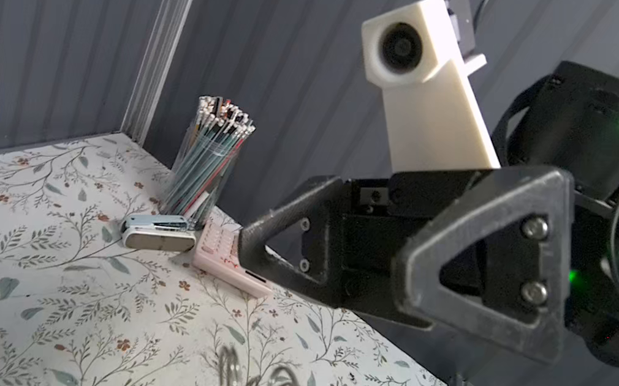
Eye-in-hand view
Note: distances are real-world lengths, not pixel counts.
How far is the spot at <431, 161> from the spot at <533, 385>? No need to be exact. Use a full sentence.
=> The vector from the spot at <431, 161> to the spot at <533, 385> has a length of 63 cm.
What's the camera's distance to the spot at <40, 371>? No need to be exact. Use a full sentence.
=> The distance between the lens and the spot at <40, 371> is 34 cm.
Checking: how far is the spot at <62, 353> from the spot at <121, 95>? No need to be exact. Use a full sentence.
=> The direct distance between the spot at <62, 353> and the spot at <121, 95> works out to 52 cm.
